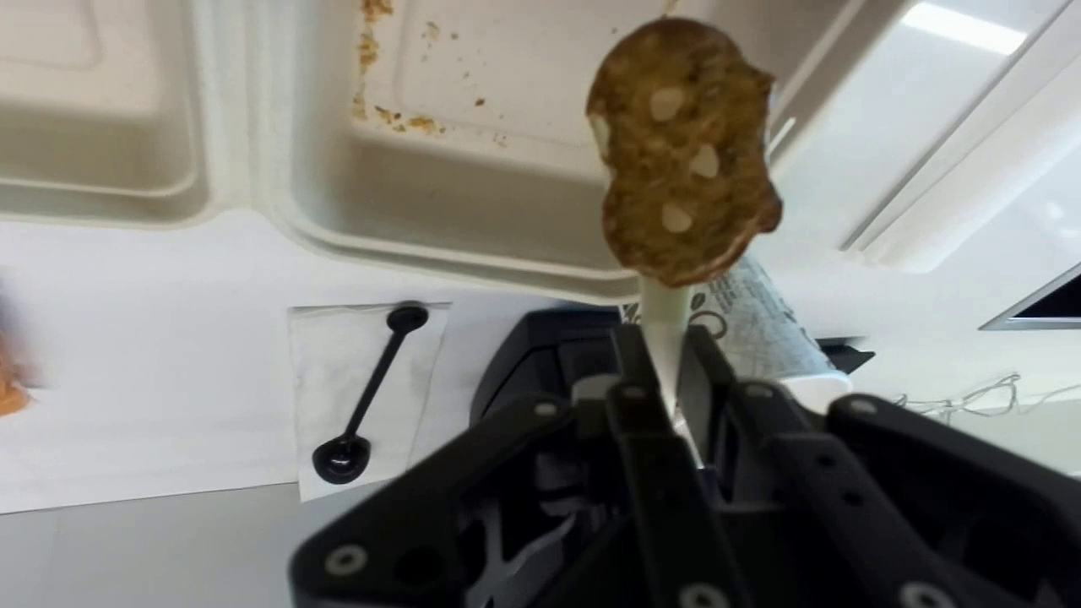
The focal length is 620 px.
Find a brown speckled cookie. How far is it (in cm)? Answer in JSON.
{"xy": [677, 106], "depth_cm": 13.3}
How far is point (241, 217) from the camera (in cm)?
24.7
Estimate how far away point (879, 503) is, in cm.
8.7
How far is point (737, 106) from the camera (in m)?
0.132
